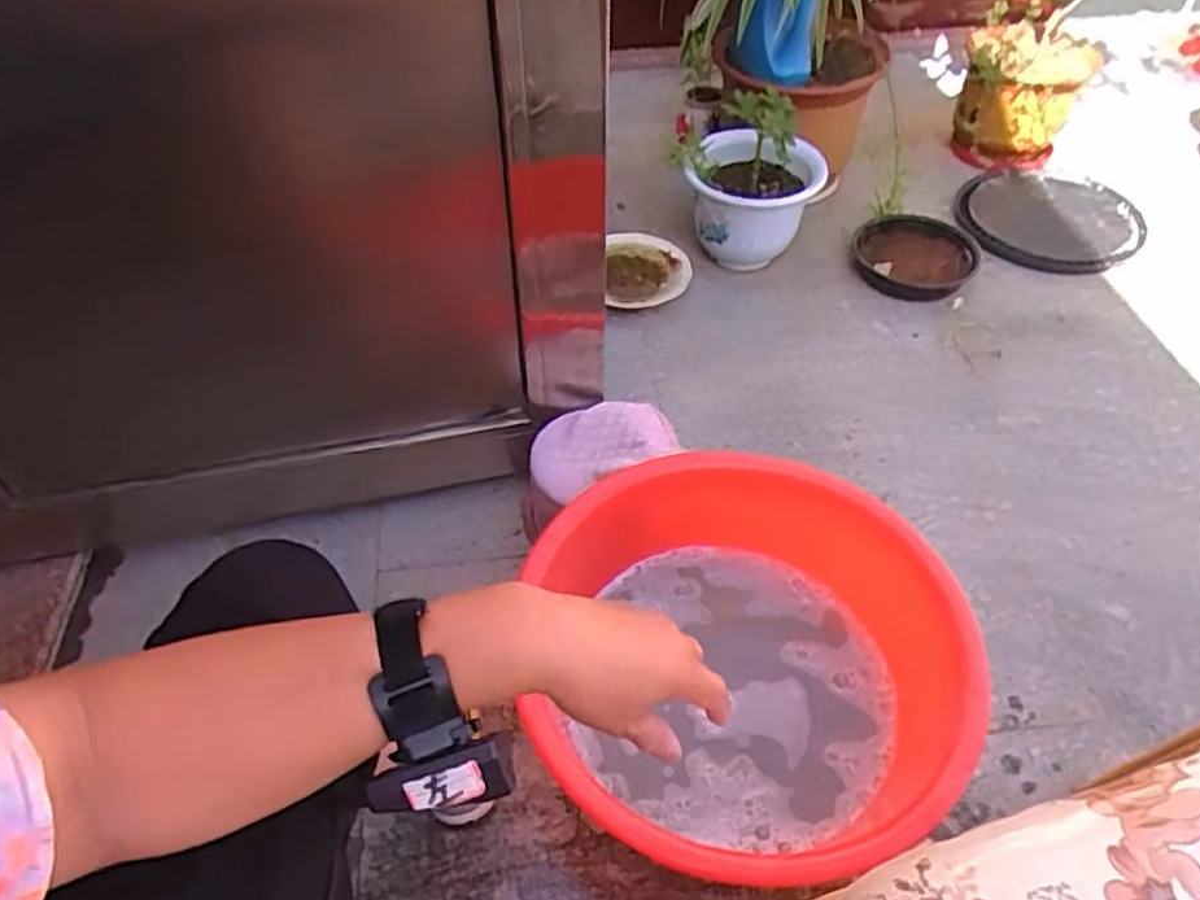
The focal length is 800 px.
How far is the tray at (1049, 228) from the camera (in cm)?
148.1
